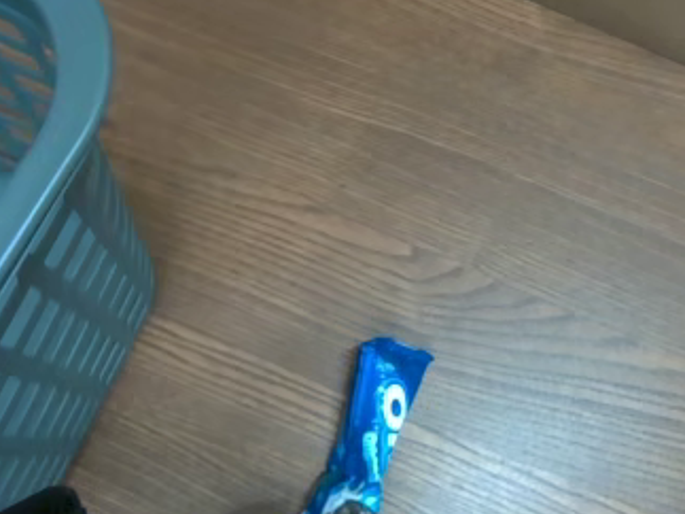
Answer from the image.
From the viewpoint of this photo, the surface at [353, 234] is 53.3cm away.
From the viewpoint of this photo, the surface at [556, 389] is 49.3cm away.
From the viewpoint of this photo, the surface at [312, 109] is 56.7cm away.
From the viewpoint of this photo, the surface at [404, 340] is 50.7cm away.
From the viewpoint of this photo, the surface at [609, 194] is 54.1cm away.
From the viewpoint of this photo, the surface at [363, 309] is 51.5cm away.
